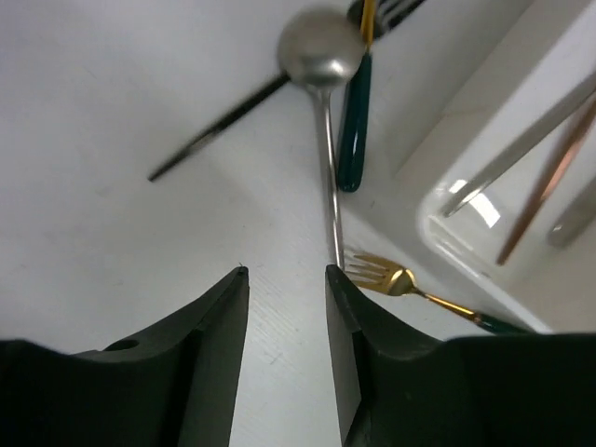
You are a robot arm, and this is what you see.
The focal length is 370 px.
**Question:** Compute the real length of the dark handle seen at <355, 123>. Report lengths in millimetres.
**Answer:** 75 millimetres.

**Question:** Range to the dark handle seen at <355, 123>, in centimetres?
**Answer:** 22.5 centimetres.

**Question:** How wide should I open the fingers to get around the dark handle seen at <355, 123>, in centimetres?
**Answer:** 1.5 centimetres.

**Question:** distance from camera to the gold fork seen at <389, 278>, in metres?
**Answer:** 0.257 metres.

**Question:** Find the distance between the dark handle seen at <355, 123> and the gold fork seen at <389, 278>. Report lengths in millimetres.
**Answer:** 108 millimetres.

